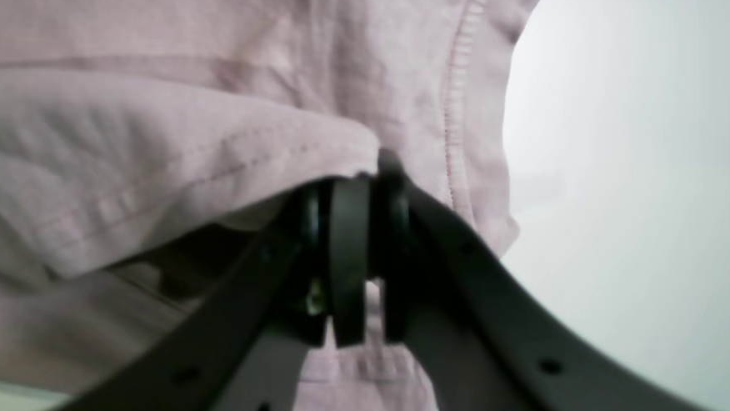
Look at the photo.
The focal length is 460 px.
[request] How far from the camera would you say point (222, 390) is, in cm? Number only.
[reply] 5.6
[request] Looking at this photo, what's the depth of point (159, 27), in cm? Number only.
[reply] 15.8
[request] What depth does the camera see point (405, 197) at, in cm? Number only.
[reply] 10.0
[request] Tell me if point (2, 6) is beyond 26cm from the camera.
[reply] nope
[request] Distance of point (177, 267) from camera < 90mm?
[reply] nope
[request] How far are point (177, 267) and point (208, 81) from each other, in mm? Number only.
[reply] 62
